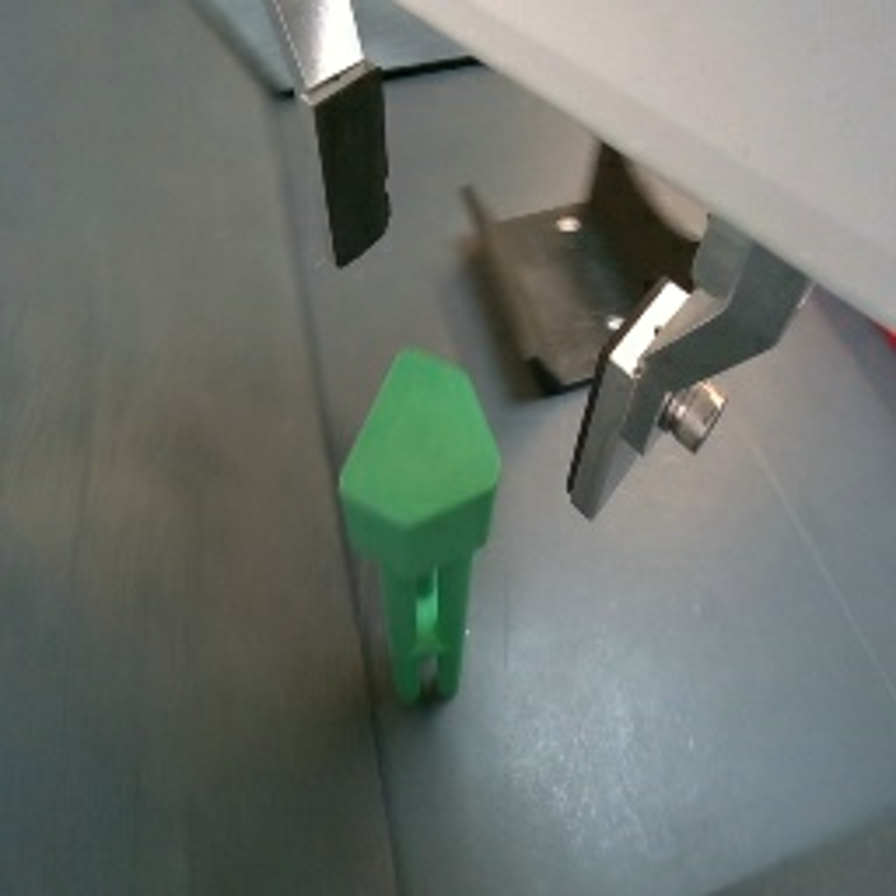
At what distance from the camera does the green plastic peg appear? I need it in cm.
13.9
